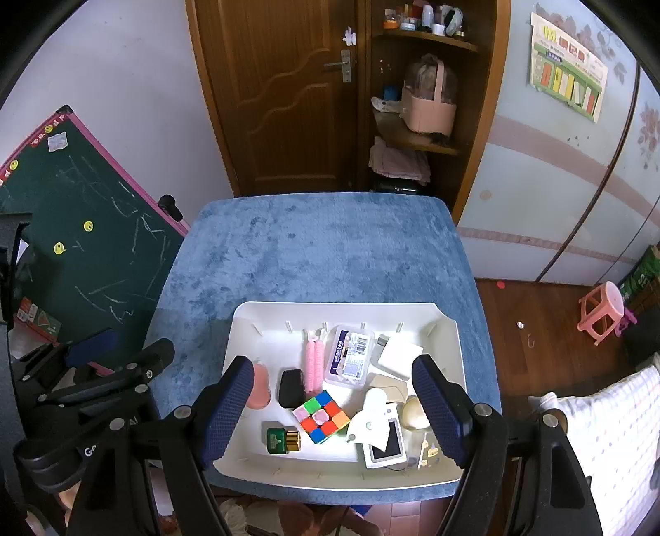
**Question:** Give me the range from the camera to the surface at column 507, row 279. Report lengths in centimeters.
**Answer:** 123.1 cm.

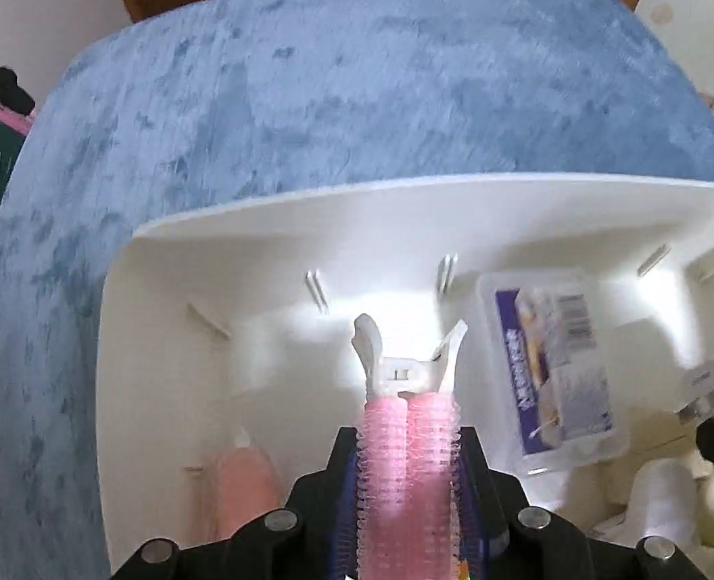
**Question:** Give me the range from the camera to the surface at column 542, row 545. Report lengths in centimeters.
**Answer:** 6.0 cm.

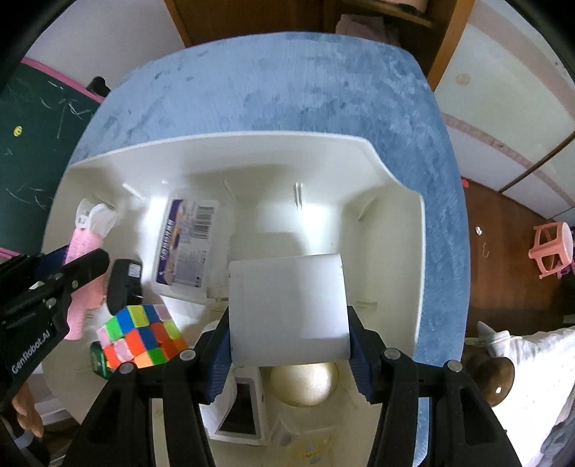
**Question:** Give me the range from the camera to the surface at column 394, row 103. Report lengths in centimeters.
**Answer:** 20.5 cm.

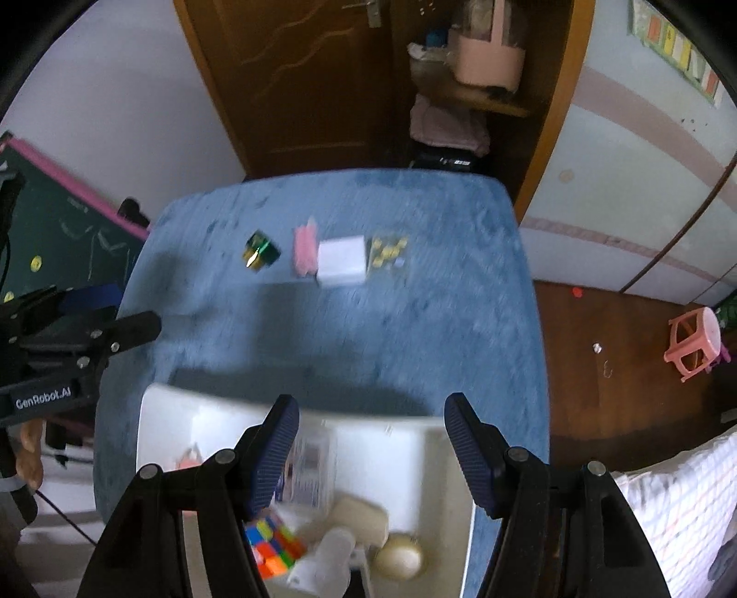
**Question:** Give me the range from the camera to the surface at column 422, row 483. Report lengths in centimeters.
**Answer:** 24.3 cm.

